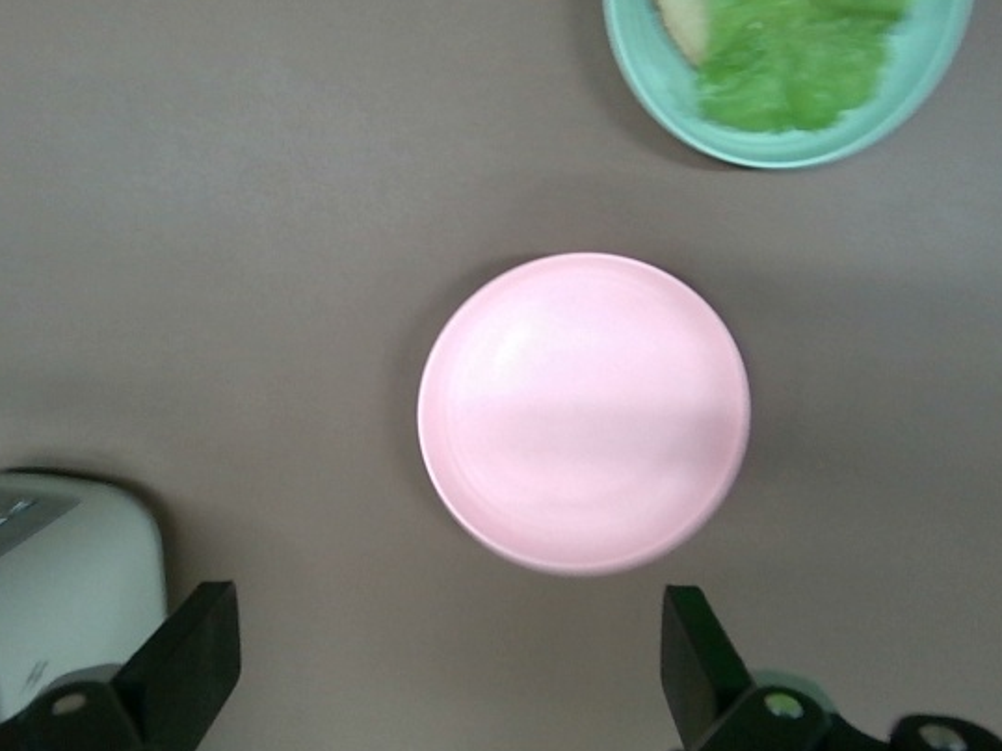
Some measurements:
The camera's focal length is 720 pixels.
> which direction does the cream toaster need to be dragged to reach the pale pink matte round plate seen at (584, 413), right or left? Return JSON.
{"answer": "right"}
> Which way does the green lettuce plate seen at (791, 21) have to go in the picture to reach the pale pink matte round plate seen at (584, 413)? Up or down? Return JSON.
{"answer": "down"}
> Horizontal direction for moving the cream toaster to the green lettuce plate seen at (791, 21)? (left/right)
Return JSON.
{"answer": "right"}
